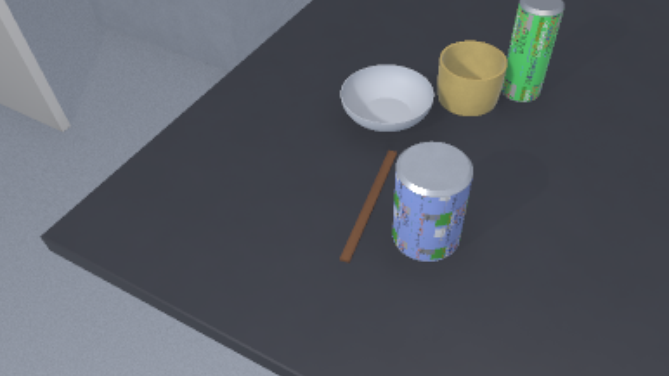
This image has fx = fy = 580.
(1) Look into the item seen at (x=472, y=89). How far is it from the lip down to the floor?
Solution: roughly 0.051 m
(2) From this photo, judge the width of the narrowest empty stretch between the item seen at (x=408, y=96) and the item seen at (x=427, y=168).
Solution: roughly 0.112 m
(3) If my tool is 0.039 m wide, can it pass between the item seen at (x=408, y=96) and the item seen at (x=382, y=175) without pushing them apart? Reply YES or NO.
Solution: NO
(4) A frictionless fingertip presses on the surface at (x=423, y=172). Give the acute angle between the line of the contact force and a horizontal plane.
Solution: roughly 90 deg
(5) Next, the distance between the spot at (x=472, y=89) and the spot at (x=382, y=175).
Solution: roughly 0.163 m
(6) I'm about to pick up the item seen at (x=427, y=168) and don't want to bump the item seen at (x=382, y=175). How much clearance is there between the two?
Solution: roughly 0.031 m
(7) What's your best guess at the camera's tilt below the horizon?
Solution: roughly 47 deg
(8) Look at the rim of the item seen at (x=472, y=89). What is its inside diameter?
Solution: roughly 0.080 m
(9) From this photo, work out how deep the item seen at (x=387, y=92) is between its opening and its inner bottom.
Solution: roughly 0.033 m
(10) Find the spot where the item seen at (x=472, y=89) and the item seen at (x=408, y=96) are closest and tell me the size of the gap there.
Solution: roughly 0.014 m
